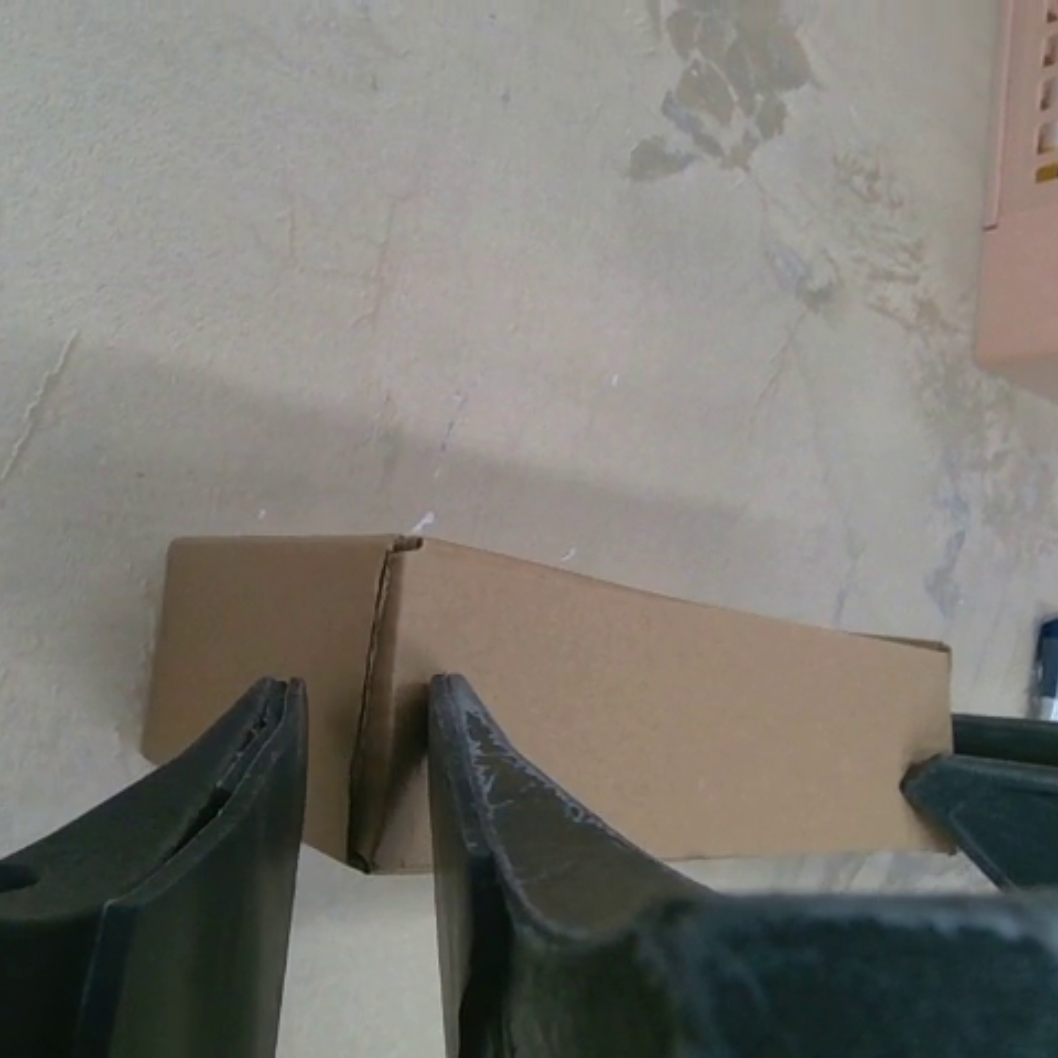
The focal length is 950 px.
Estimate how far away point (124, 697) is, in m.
0.21
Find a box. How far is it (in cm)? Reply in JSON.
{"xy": [732, 728], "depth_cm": 19.4}
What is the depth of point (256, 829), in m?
0.09
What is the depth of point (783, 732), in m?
0.20
